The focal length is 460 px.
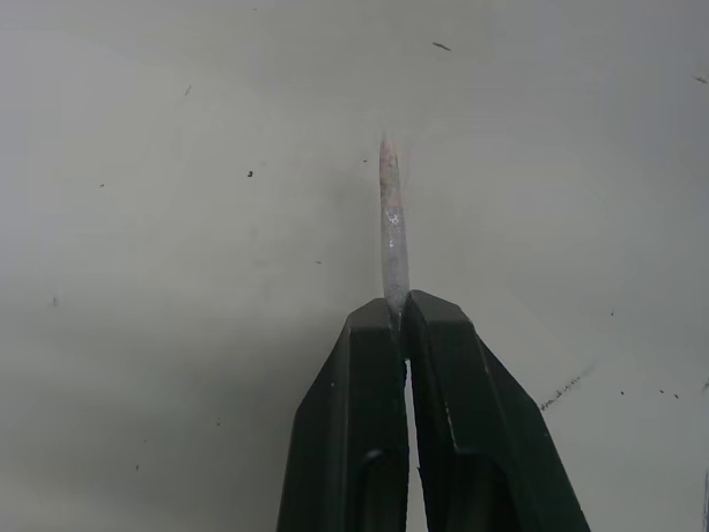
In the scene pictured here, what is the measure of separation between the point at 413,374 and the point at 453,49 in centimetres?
11.7

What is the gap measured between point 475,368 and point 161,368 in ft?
0.24

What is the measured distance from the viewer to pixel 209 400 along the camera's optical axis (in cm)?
10.2

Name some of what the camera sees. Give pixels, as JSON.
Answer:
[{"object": "lace", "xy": [390, 223]}]

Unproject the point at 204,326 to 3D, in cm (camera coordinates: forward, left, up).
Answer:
(11.0, 3.6, -1.5)

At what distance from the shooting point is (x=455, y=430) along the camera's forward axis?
0.197 feet

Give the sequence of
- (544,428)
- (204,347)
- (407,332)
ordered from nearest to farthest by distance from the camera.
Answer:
(544,428) < (407,332) < (204,347)

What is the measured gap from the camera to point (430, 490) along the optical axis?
6.7 cm

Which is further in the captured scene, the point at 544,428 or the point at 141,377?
the point at 141,377

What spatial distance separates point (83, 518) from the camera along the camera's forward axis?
0.288 ft

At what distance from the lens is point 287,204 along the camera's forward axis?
4.86 inches

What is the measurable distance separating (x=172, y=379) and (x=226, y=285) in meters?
0.03

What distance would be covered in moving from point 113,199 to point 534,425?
0.11 meters

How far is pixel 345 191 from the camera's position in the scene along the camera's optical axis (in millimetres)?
126

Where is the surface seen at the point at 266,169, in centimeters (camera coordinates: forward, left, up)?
(12.7, 2.4, 2.7)

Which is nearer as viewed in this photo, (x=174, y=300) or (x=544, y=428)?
(x=544, y=428)

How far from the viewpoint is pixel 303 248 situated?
0.392 feet

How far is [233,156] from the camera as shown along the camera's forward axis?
12.7cm
